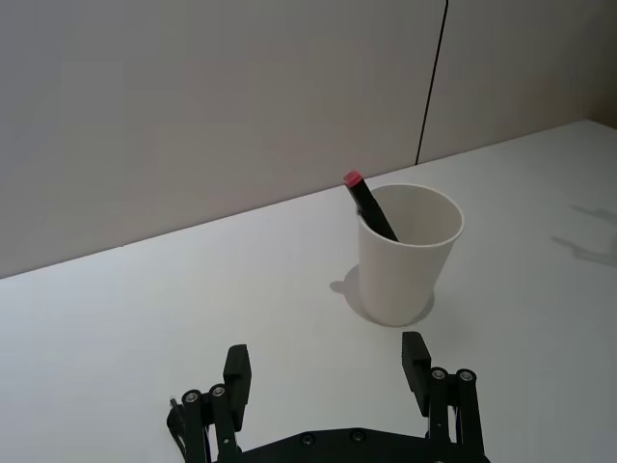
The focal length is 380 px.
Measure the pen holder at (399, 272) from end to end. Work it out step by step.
Physical span: about 12.9 cm
Endpoints: (367, 313), (427, 187)
Apparent span = sqrt((427 - 367)^2 + (313 - 187)^2) = 140 px
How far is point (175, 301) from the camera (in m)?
0.380
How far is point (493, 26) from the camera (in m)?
0.516
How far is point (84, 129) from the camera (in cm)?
36.5
